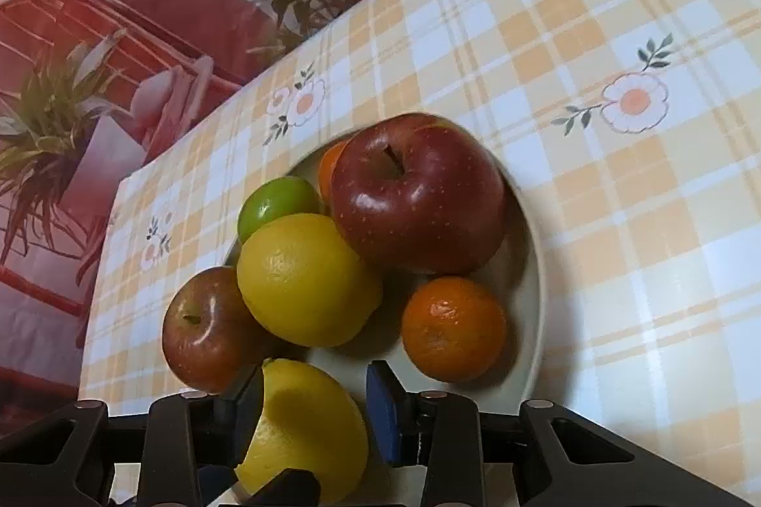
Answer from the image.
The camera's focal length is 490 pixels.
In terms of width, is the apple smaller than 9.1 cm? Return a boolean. true
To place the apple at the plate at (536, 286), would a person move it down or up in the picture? down
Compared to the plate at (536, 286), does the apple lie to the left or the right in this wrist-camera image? left
